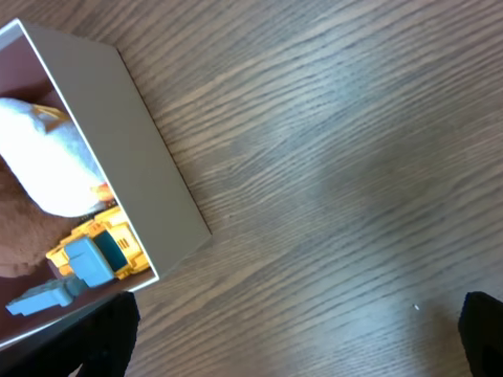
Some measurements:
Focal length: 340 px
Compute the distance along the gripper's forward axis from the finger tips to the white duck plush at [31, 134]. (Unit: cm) ~17.7 cm
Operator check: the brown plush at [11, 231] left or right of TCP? Left
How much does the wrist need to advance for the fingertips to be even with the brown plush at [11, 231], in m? ~0.156 m
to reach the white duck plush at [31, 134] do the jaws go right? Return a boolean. False
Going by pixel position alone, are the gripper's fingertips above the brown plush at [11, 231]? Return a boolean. False
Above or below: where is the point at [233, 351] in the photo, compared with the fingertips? Below
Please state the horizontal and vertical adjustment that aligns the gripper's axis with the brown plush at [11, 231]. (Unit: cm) 22.7 cm to the left, then 7.3 cm down
